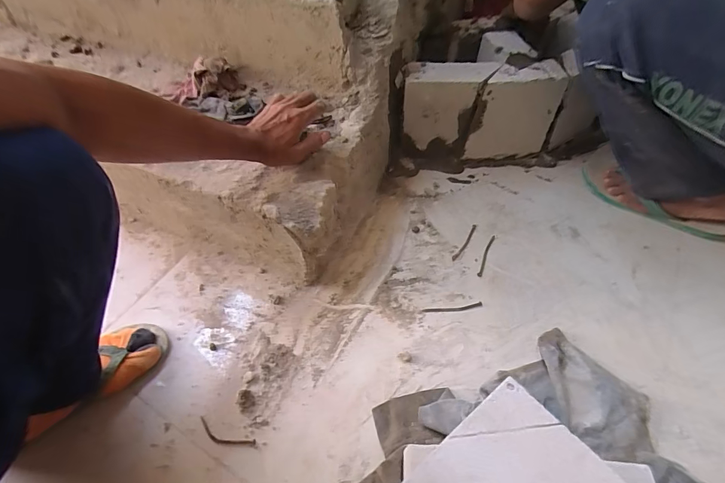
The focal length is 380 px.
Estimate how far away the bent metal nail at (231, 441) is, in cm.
53.2
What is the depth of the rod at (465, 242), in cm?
72.9
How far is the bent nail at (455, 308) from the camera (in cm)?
64.2
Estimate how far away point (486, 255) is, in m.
0.705
